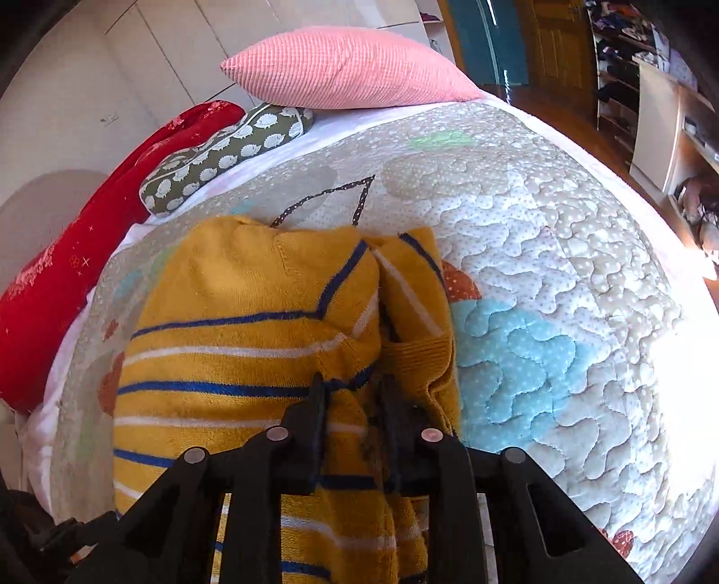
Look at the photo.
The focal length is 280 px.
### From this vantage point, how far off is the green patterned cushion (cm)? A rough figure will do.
44 cm or so.

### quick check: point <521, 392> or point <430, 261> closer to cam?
That would be point <521, 392>.

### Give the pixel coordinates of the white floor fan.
I can't find the white floor fan in this picture.

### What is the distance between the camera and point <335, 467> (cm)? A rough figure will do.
Its depth is about 9 cm.

